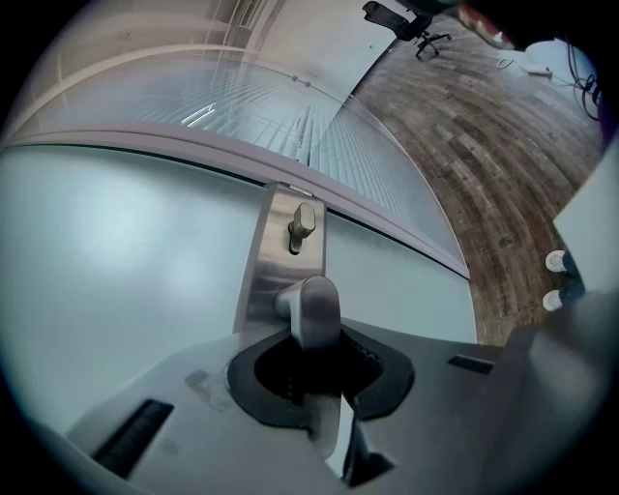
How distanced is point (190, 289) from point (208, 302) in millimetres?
20

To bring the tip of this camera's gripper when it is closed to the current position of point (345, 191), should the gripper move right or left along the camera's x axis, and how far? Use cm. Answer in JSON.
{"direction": "right", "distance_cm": 4.4}

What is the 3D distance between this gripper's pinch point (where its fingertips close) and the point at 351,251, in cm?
11.6

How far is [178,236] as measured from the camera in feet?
0.366

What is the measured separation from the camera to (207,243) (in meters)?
0.125

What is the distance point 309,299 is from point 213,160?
0.588 feet

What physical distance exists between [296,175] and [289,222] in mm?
87

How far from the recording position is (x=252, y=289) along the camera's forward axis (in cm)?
10.9

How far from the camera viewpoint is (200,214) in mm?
130

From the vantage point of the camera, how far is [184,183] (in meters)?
0.130

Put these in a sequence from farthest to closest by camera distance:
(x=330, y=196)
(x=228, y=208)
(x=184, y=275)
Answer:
1. (x=330, y=196)
2. (x=228, y=208)
3. (x=184, y=275)

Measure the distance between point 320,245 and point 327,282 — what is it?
2.20 inches

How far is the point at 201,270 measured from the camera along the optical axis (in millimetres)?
114

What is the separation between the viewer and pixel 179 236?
0.368 feet

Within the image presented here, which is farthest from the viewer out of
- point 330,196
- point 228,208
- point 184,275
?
point 330,196

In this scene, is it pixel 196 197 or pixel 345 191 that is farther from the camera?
pixel 345 191

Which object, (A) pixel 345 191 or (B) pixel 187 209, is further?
(A) pixel 345 191

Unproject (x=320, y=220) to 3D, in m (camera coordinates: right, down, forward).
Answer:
(0.008, -0.026, 0.145)

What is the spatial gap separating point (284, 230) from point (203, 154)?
5.44 inches

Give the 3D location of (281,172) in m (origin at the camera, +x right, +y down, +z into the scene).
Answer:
(-0.039, -0.095, 0.172)

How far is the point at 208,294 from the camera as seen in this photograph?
0.110 metres

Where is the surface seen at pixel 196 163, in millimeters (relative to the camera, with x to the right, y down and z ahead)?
(-137, -99, 133)

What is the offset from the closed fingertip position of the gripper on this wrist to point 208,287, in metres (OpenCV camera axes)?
(-0.101, -0.017, 0.002)

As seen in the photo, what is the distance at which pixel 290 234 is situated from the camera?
0.425 feet

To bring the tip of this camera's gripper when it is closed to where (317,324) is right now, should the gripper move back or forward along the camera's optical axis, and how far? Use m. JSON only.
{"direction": "back", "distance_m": 0.031}

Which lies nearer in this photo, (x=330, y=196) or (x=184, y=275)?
(x=184, y=275)
